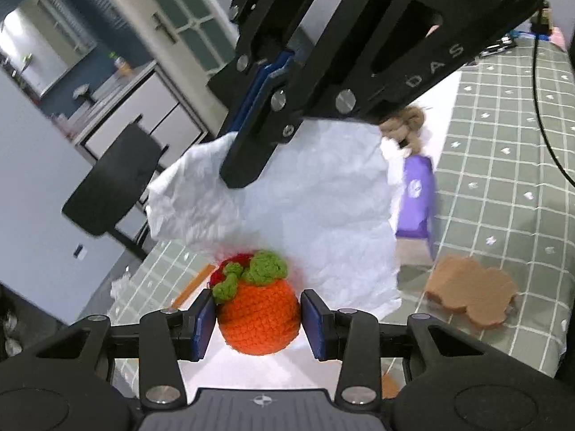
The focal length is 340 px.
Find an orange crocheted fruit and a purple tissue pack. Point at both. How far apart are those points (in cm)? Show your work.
Orange crocheted fruit: pixel (259, 322), depth ≈ 12.8 cm
Purple tissue pack: pixel (415, 221), depth ≈ 35.3 cm
Gap across the image ≈ 18.0 cm
Depth gap = 35.3 − 12.8 = 22.5 cm
Total distance = √(gap across the image² + depth gap²) = √(18.0² + 22.5²) = 28.8 cm
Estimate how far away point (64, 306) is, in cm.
174.8
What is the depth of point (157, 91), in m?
1.94
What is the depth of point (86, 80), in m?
1.95
